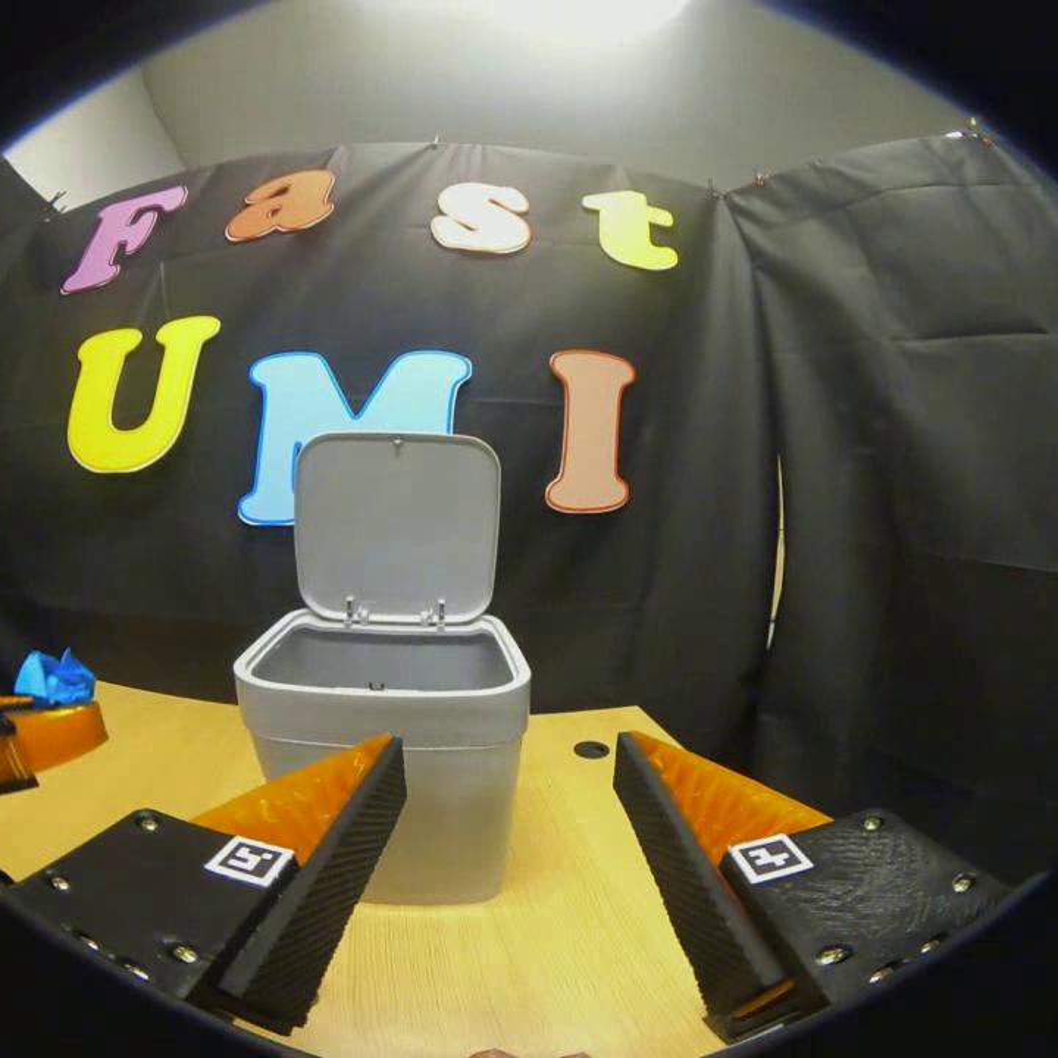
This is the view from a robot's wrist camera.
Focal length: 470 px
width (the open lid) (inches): 7.7
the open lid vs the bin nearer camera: bin
